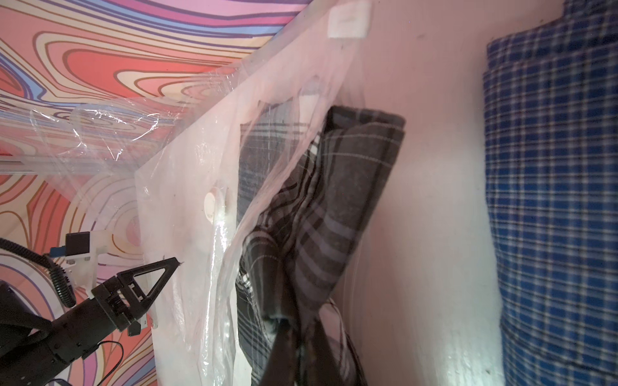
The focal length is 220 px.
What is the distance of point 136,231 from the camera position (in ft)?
2.240

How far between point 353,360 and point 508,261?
0.118 metres

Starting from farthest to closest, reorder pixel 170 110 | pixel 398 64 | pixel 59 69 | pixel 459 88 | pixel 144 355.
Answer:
1. pixel 144 355
2. pixel 170 110
3. pixel 59 69
4. pixel 398 64
5. pixel 459 88

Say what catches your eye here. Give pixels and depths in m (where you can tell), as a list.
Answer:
- blue checked shirt [551, 200]: 0.090 m
- grey plaid shirt [333, 187]

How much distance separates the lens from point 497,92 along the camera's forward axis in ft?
0.333

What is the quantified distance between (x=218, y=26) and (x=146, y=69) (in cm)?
12.9

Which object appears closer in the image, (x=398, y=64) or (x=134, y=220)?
(x=398, y=64)

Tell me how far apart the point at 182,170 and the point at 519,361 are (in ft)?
1.564

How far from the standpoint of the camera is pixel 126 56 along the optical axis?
266 millimetres

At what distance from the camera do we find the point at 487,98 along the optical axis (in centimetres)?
10.7

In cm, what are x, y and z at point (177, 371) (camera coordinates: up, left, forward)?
(-37.3, 27.7, 48.4)

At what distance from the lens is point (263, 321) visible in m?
0.080

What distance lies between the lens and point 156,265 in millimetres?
363

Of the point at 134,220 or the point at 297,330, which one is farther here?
the point at 134,220

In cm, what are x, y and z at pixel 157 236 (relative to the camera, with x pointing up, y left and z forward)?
(-10.1, 35.7, 53.8)

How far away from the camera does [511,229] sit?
3.90 inches

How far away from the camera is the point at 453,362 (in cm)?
14.4

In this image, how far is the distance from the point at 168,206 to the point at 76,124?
20.7cm
